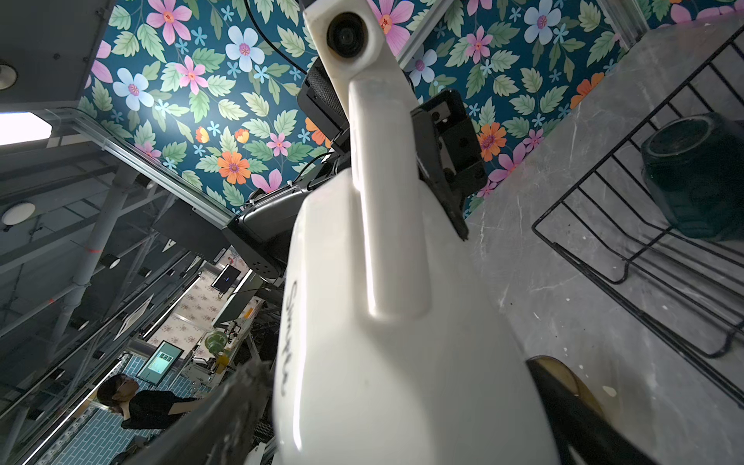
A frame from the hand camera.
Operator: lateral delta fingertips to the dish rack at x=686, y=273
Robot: Taken left-right from the claw, the dish rack at x=686, y=273 is located 34.9 centimetres right.
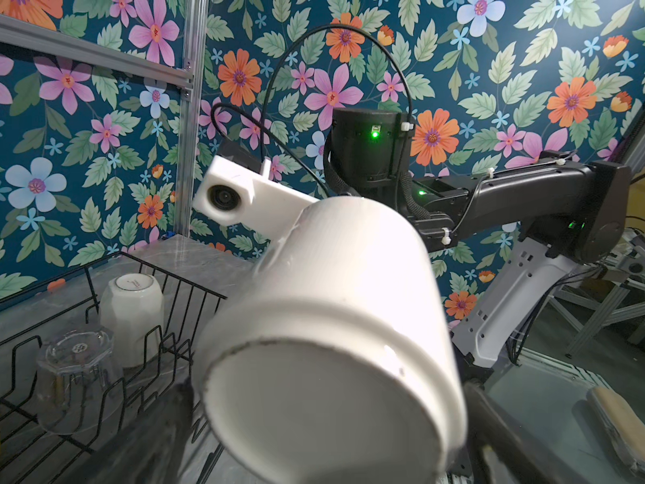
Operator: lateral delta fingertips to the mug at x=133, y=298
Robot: Taken left-right from the claw, the mug at x=133, y=298 is located 25.9 centimetres left.
